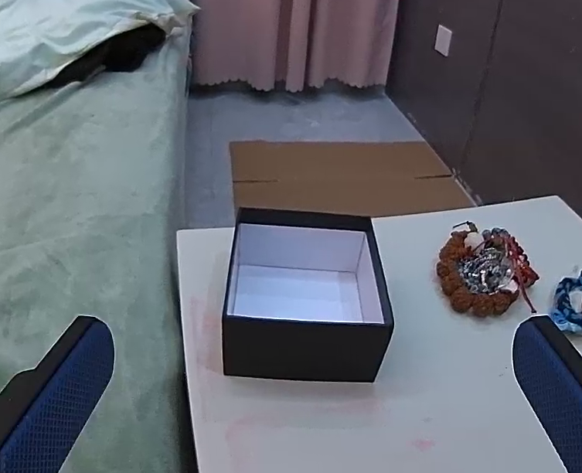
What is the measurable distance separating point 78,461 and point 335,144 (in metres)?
1.38

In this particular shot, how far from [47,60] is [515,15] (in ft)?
3.50

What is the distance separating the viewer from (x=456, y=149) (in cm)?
139.2

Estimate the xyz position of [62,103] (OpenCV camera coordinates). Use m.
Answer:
(-0.342, -0.188, 0.632)

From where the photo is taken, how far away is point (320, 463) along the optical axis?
261 millimetres

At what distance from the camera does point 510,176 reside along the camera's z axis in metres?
1.13

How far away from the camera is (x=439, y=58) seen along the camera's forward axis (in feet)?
4.72

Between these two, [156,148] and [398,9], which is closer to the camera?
[156,148]

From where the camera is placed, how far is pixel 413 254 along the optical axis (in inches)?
16.72

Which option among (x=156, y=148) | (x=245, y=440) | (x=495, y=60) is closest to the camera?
(x=245, y=440)

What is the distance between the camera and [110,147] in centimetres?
53.9

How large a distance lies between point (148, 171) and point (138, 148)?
0.181 ft

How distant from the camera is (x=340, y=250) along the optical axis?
0.38 m

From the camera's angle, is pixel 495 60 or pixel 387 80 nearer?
pixel 495 60

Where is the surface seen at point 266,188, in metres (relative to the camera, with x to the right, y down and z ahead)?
(-0.067, -0.128, 1.292)

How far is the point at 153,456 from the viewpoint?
0.26 metres

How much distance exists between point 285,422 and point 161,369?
3.62 inches

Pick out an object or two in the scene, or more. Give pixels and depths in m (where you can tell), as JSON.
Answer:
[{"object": "blue braided bracelet", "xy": [576, 301]}, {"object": "open black box", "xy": [308, 301], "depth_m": 0.369}, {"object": "white table", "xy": [385, 455], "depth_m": 0.267}]
